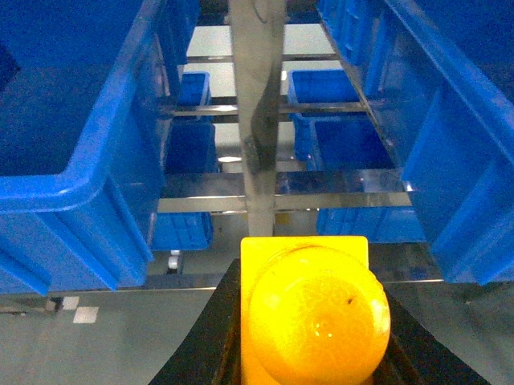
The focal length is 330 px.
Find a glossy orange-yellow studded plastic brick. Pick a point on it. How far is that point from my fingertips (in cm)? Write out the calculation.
Where the fingertips would meet: pixel (293, 273), depth ~ 10.0 cm
Glossy orange-yellow studded plastic brick: pixel (316, 318), depth ~ 6.5 cm
Ahead = object depth - fingertip depth = 6.5 - 10.0 = -3.5 cm
Right of the fingertips ~ 0.2 cm
Down from the fingertips ~ 0.1 cm
Total distance = sqrt(ahead**2 + right**2 + down**2) = sqrt((-3.5)**2 + 0.2**2 + 0.1**2) = 3.5 cm
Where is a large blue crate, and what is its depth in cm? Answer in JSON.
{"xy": [388, 224], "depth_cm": 74.6}
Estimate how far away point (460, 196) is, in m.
0.279
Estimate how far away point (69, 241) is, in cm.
22.4
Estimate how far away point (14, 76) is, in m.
0.574
